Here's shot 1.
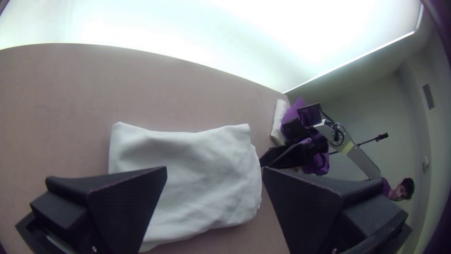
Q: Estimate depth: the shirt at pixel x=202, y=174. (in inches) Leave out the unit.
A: 11.2
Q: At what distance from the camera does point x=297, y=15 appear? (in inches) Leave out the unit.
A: 16.4
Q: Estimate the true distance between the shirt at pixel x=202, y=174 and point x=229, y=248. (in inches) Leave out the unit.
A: 7.4
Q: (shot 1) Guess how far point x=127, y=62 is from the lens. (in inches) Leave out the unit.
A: 10.6
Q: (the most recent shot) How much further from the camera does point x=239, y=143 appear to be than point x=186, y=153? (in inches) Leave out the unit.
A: 2.4
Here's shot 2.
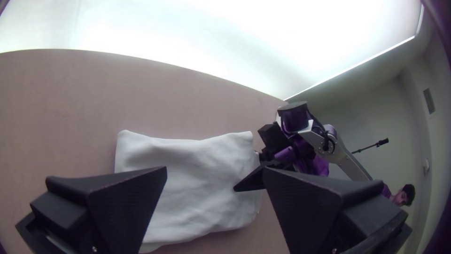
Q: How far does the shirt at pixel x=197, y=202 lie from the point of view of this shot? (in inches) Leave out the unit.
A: 10.3
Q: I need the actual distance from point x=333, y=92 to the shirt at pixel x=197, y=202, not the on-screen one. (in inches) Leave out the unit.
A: 61.5
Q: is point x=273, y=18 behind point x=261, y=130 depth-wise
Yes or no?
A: yes
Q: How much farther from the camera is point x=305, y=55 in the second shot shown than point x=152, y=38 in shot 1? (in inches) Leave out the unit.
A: 9.2
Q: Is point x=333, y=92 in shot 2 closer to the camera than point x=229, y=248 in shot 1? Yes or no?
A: no
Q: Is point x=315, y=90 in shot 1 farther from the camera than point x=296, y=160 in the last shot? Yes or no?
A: yes
